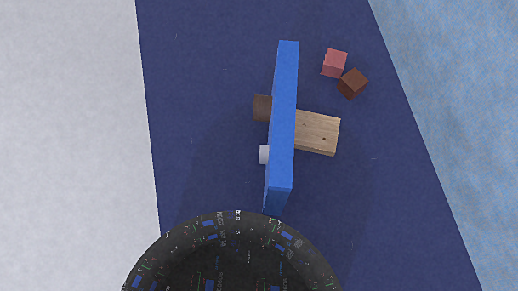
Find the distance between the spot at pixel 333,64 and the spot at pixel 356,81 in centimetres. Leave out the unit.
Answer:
4.7
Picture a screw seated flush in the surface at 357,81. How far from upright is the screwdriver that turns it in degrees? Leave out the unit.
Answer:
0
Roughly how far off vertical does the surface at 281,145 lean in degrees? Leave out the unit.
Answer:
90
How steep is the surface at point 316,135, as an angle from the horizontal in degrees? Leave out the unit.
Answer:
0
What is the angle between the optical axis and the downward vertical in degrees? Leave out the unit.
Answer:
21
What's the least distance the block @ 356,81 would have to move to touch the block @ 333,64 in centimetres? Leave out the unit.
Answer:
0.8
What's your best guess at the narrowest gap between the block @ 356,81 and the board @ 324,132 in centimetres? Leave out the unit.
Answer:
4.4
